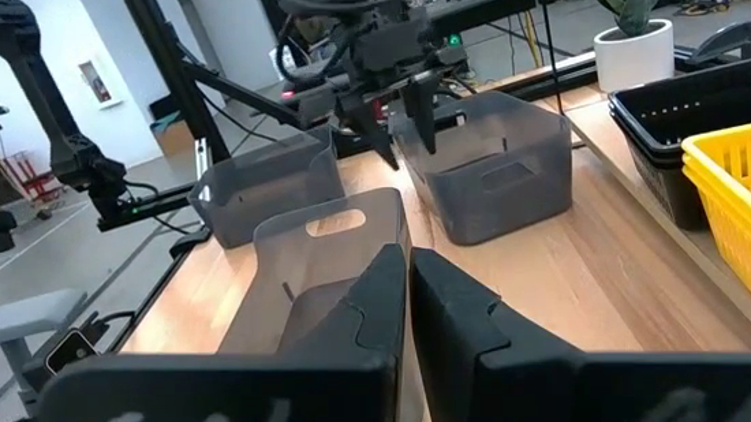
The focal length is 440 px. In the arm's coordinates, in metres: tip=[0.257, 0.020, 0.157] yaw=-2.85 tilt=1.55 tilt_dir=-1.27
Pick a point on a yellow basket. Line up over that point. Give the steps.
Yellow basket: pixel (746, 161)
Going straight down, the gripper lands: below the picture
Error right in the picture: about 0.172 m
Error up in the picture: about 0.125 m
Picture right, in the arm's axes = (cos(yaw), sin(yaw)) = (cos(-2.85), sin(-2.85)) = (-0.958, -0.287)
Picture up, in the arm's axes = (-sin(yaw), cos(yaw)) = (0.287, -0.958)
Move = error right * picture right + error up * picture up = 0.172 * (-0.958, -0.287) + 0.125 * (0.287, -0.958) = (-0.129, -0.169) m
New position = tip + move = (0.257, 0.020) + (-0.129, -0.169) = (0.128, -0.149) m
Length of the move = sqrt((-0.129)^2 + (-0.169)^2) = 0.213 m
Lined up before the move (within 0.02 m)? 0.213 >= 0.02, so no
